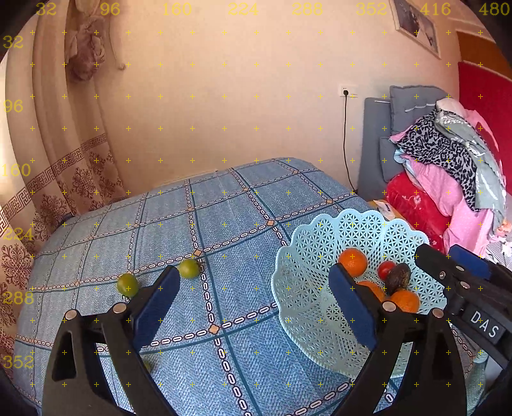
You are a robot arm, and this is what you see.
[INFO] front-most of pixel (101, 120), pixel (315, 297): pixel (315, 297)
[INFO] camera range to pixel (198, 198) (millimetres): 434
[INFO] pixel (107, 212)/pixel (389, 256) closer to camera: pixel (389, 256)
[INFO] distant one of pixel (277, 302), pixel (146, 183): pixel (146, 183)
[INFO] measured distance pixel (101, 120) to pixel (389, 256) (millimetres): 1258
